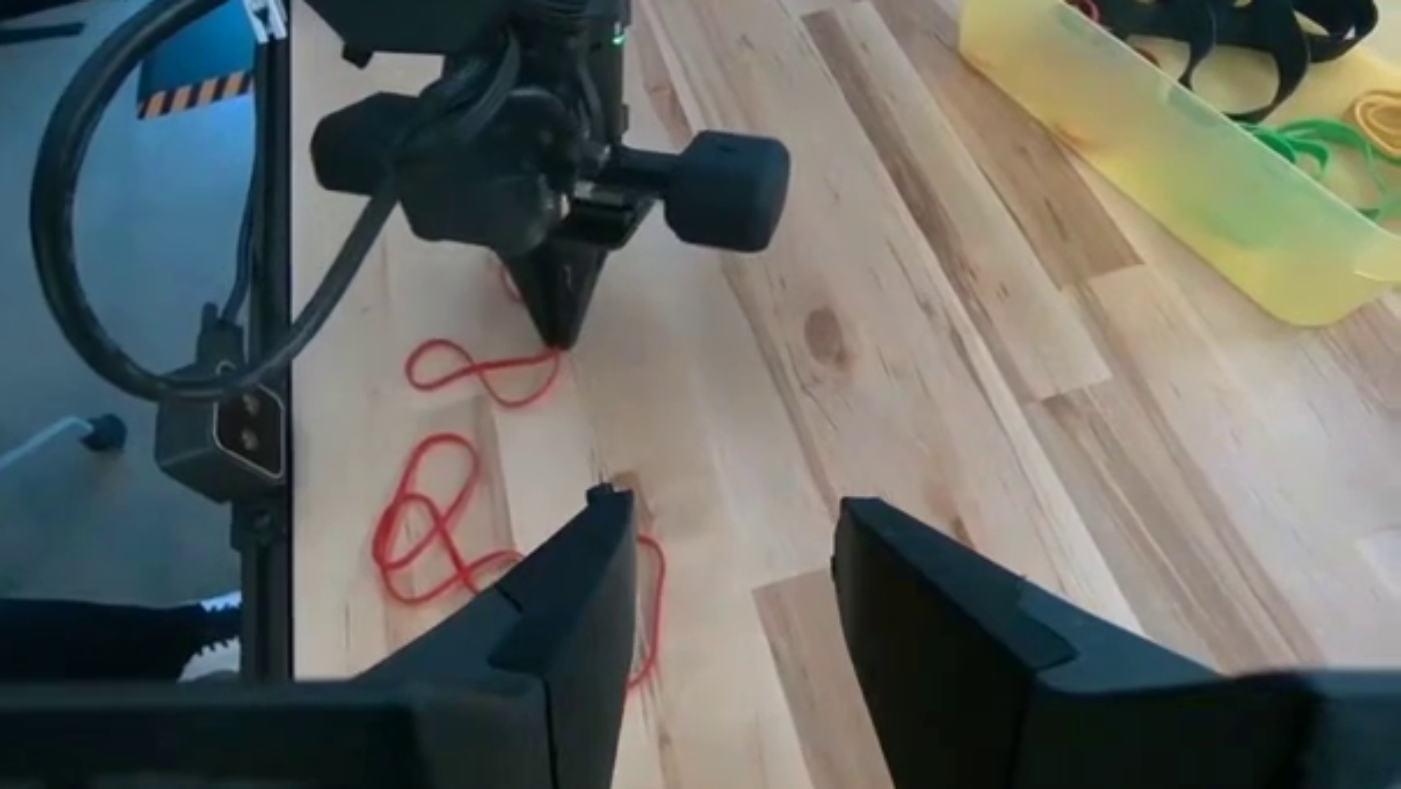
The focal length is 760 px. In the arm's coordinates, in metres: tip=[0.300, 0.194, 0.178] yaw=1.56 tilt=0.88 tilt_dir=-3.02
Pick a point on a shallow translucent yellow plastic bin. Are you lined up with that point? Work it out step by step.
Shallow translucent yellow plastic bin: pixel (1311, 258)
Going straight down, the gripper lands at: (787, 694)
Gap right in the picture ~ 0.216 m
Gap up in the picture ~ 0.151 m
Picture right, in the arm's axes = (cos(yaw), sin(yaw)) = (cos(1.56), sin(1.56)) = (0.011, 1.000)
Picture up, in the arm's axes = (-sin(yaw), cos(yaw)) = (-1.000, 0.011)
Move = gap right * picture right + gap up * picture up = 0.216 * (0.011, 1.000) + 0.151 * (-1.000, 0.011) = (-0.149, 0.218) m
Target = tip + move = (0.300, 0.194) + (-0.149, 0.218) = (0.151, 0.412) m
Length of the move = sqrt((-0.149)**2 + 0.218**2) = 0.264 m
Lined up (within 0.02 m)? 0.264 >= 0.02, so no
